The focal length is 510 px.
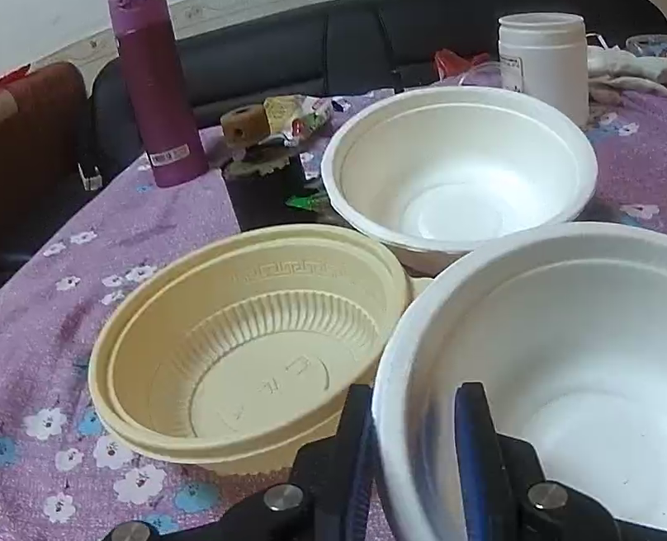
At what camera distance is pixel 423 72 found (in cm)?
128.8

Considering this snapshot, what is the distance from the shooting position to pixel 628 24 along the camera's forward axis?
3.911 feet

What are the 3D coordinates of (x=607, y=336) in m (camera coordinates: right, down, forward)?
(0.090, 0.022, 0.149)

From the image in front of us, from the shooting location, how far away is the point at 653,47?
94.9 centimetres

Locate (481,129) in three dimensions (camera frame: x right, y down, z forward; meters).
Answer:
(0.094, -0.092, 0.309)

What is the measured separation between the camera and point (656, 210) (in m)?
0.276

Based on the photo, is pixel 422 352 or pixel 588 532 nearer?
pixel 588 532

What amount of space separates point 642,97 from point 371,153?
13.52 inches

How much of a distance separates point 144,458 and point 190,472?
29 millimetres

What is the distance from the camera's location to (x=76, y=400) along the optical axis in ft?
0.845

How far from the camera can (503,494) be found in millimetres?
78

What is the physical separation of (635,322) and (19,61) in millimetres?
2208

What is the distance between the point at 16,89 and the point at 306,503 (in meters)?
1.703

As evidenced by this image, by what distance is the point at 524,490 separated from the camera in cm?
7.9

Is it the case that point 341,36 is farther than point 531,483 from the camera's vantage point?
Yes

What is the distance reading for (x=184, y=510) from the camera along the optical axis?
186 millimetres

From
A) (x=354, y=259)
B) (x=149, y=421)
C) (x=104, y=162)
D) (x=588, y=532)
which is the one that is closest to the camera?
(x=588, y=532)

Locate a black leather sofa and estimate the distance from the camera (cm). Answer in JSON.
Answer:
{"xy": [389, 41], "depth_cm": 131.0}
